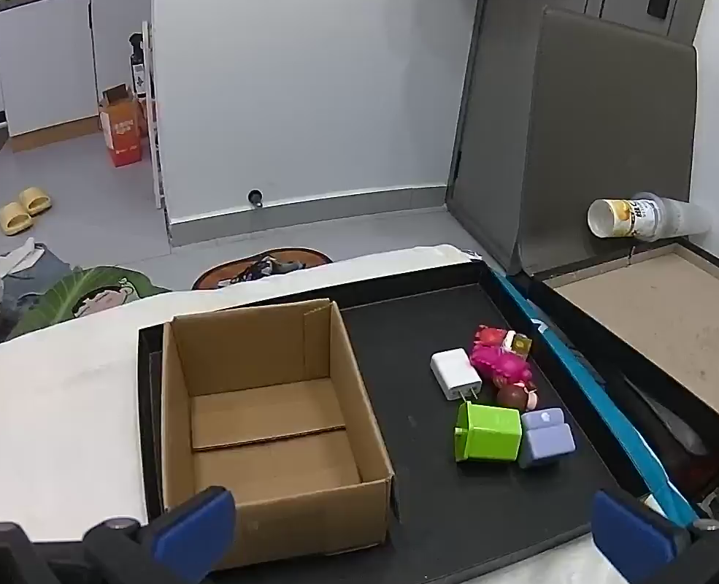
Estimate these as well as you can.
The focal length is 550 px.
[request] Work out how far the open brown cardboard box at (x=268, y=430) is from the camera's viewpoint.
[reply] 49.0 cm
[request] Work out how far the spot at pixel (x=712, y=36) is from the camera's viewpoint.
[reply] 78.6 cm
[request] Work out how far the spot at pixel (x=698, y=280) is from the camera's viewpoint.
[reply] 80.9 cm
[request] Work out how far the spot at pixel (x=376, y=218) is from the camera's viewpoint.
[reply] 180.8 cm
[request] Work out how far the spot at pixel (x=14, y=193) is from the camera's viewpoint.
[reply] 193.0 cm
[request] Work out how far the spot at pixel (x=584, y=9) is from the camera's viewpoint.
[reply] 109.6 cm
